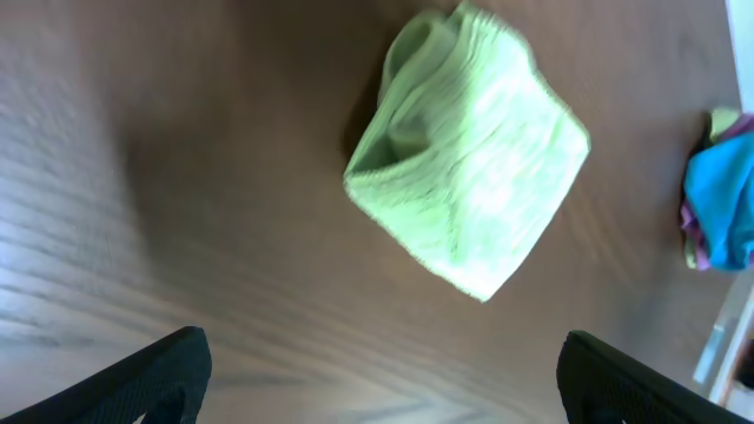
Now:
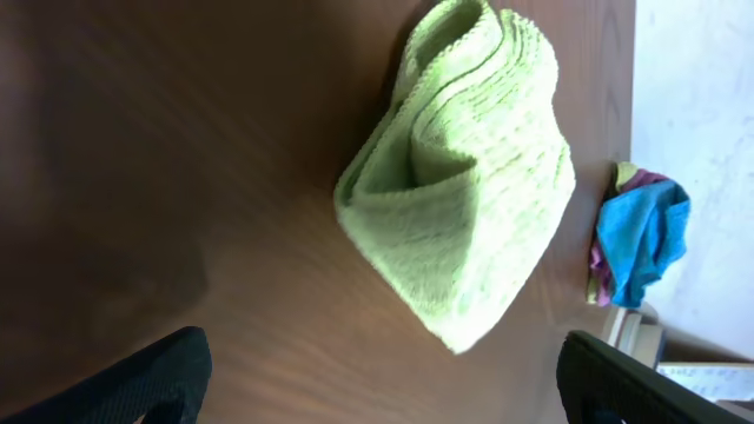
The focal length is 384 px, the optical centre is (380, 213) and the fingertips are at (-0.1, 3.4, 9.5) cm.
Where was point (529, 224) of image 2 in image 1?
[527, 186]
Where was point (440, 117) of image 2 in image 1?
[412, 111]
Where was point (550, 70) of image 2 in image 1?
[514, 56]
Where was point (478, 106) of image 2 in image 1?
[444, 98]
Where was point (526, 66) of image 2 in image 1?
[483, 59]
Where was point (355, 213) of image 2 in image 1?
[355, 188]
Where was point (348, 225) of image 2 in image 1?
[355, 197]
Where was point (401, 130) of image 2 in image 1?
[381, 124]
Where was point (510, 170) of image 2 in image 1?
[491, 143]
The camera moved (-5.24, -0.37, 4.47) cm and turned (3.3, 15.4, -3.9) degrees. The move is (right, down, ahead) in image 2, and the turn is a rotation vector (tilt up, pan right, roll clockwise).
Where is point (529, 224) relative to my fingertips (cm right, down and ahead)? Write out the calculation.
In image 1: (527, 186)
Lens distortion: small
Without the rotation = (527, 186) rotated by (-3.3, -15.4, 3.9) degrees = (418, 215)
Disparity in x = 418 - 529 = -111 px
Pixels from centre = 418 - 380 = 38 px
Depth = (focal length · move right - pixels from centre · move ahead) / disparity = (384 · (-5.24) - 38 · 4.47) / (-111) = (-2012.16 - 169.86) / (-111) = -2182.02 / (-111) = 19.7 cm
Right of the camera = (x - centre x) · depth / focal length = (529 - 380) · 19.7 / 384 = 7.6 cm
Down from the camera = (y - centre y) · depth / focal length = (224 - 213) · 19.7 / 384 = 0.6 cm
From the fingertips = (right, down, depth) - fingertips = (7.6, 0.6, 19.7) - (-0.1, 3.4, 9.5) = (7.7, -2.8, 10.2) cm
Between the fingers? no
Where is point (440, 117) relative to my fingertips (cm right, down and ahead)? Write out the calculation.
In image 1: (412, 111)
Lens distortion: small
Without the rotation = (412, 111) rotated by (-3.3, -15.4, 3.9) degrees = (314, 132)
Disparity in x = 314 - 440 = -126 px
Pixels from centre = 314 - 380 = -66 px
Depth = (focal length · move right - pixels from centre · move ahead) / disparity = (384 · (-5.24) - (-66) · 4.47) / (-126) = (-2012.16 - (-295.02)) / (-126) = -1717.14 / (-126) = 13.6 cm
Right of the camera = (x - centre x) · depth / focal length = (440 - 380) · 13.6 / 384 = 2.1 cm
Down from the camera = (y - centre y) · depth / focal length = (117 - 213) · 13.6 / 384 = -3.4 cm
From the fingertips = (right, down, depth) - fingertips = (2.1, -3.4, 13.6) - (-0.1, 3.4, 9.5) = (2.2, -6.8, 4.1) cm
Between the fingers? no
